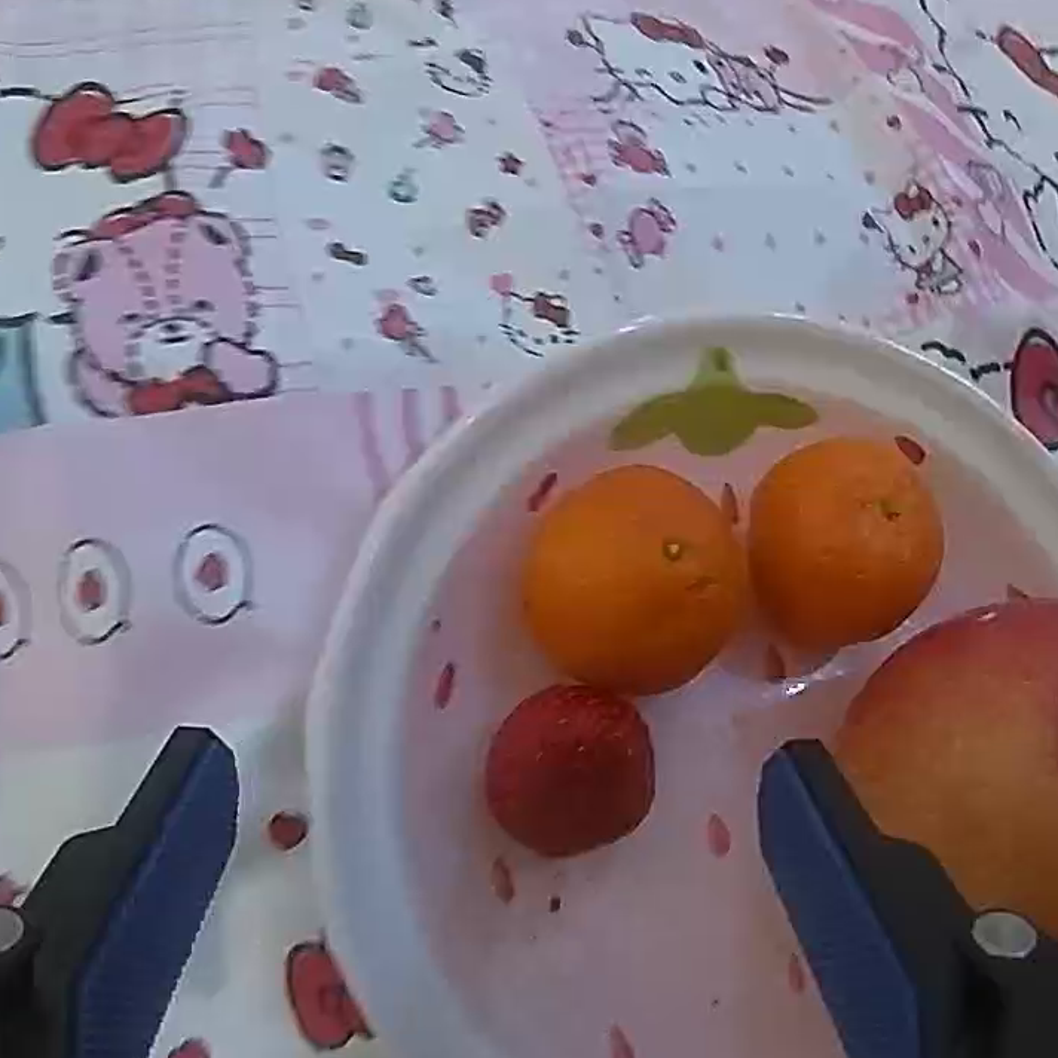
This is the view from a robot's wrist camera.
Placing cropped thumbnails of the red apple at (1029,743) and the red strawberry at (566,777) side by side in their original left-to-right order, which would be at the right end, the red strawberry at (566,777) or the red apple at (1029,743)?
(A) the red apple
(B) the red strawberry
A
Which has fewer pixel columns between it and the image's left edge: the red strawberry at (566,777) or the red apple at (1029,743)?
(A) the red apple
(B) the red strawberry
B
